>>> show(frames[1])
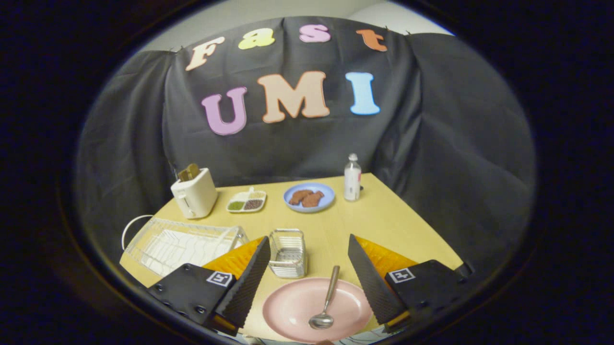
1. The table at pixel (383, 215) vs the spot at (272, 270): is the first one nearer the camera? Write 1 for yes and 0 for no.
0
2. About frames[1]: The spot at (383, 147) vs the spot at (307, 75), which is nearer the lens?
The spot at (307, 75) sits closer.
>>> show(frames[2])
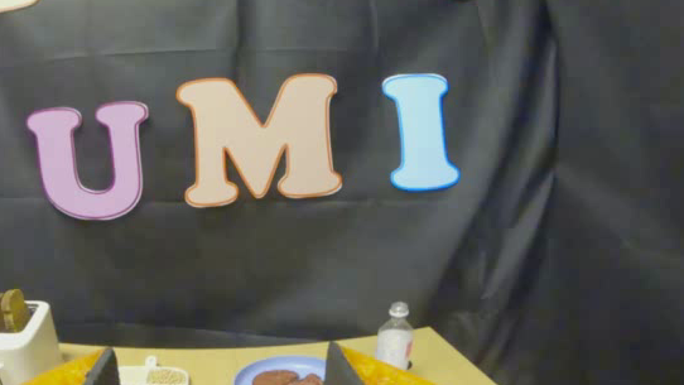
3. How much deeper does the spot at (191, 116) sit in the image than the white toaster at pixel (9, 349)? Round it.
43 centimeters more distance.
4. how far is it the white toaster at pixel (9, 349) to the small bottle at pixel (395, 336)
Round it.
60 centimeters or so.
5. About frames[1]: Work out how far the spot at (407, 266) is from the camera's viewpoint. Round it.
Looks like 7 centimeters.
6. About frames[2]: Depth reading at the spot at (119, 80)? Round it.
About 80 centimeters.
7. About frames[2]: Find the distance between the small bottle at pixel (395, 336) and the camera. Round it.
Roughly 63 centimeters from the viewpoint.
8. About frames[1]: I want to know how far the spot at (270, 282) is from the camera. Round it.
Close to 30 centimeters.
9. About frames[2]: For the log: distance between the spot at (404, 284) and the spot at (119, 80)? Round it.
Around 86 centimeters.
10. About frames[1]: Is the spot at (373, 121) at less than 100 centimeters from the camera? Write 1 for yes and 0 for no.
1
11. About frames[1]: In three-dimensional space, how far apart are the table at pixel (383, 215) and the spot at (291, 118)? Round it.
I get 68 centimeters.
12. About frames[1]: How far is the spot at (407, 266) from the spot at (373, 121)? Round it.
It comes to 87 centimeters.
